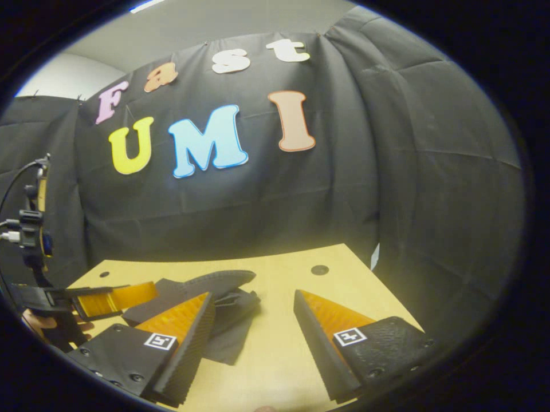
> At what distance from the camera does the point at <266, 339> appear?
26.8 cm
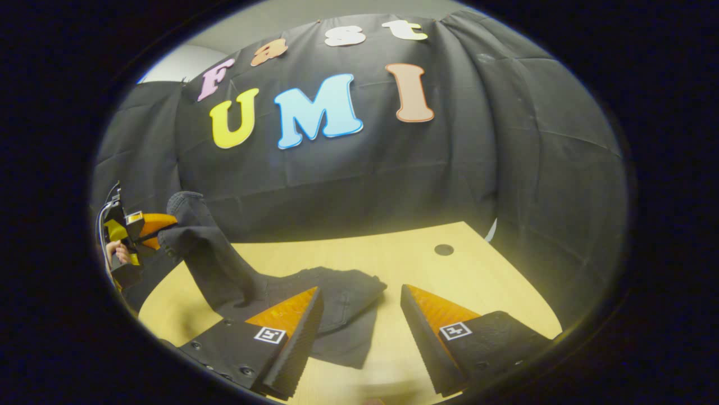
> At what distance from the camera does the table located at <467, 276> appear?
32.2 cm
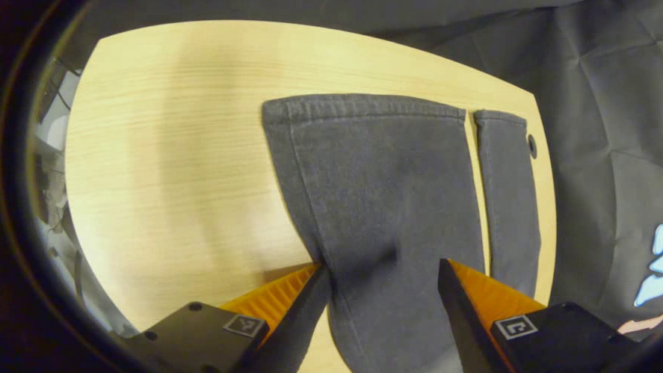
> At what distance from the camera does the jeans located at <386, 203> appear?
19.3 cm
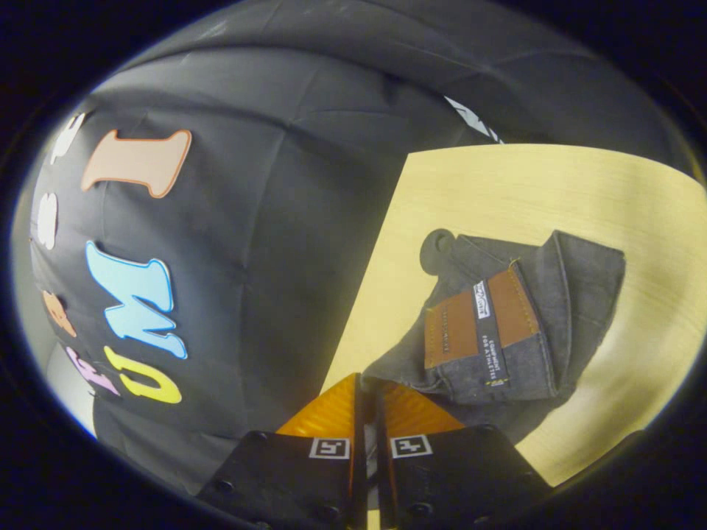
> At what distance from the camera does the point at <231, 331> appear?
45.9 cm
